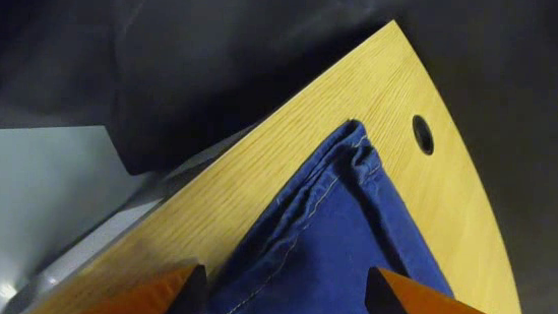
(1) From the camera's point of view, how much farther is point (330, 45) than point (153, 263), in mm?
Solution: 384
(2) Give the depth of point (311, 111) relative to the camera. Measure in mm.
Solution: 271
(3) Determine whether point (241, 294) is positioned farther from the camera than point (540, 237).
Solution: no
